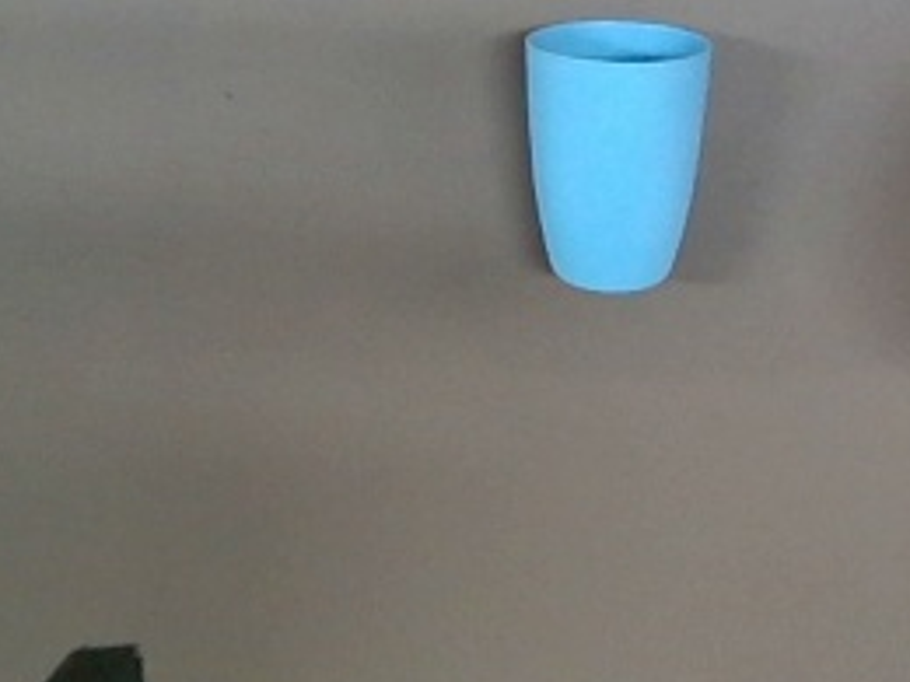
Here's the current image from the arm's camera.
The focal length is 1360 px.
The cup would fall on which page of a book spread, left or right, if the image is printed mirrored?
left
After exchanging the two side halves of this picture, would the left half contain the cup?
yes
